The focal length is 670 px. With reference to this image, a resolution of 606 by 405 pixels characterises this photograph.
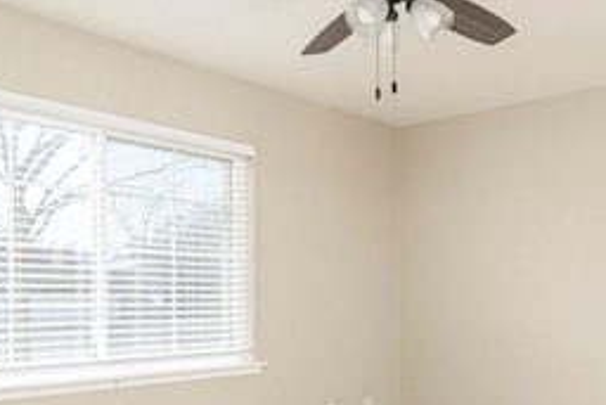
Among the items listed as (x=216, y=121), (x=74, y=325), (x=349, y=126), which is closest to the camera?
(x=74, y=325)

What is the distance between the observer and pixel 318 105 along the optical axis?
486cm

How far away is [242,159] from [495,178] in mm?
1788

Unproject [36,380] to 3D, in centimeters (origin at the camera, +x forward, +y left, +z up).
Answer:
(335, 128, -88)

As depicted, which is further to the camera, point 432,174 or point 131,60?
point 432,174

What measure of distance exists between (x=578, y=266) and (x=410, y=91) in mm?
1589

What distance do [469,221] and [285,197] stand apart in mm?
1391

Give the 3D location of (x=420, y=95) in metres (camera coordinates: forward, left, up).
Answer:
(4.60, -0.81, 0.69)

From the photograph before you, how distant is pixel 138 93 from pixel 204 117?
1.41 ft

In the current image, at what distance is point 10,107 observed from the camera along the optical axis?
11.4 ft

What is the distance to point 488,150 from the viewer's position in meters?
4.84

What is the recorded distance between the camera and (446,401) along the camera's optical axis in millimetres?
4850

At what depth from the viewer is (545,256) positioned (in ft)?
14.5

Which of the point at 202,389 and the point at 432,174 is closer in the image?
the point at 202,389

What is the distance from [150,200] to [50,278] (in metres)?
0.72

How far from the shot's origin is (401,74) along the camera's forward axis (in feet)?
13.7

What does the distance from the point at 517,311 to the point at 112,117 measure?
285 cm

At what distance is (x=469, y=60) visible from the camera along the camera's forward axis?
12.7 feet

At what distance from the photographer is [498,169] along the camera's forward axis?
4.76m

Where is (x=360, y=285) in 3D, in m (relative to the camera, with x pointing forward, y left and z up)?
(4.98, -0.45, -0.63)

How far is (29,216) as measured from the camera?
11.4 ft

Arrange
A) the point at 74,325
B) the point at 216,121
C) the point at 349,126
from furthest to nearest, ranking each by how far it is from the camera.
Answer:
the point at 349,126
the point at 216,121
the point at 74,325

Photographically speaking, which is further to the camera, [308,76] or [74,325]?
[308,76]
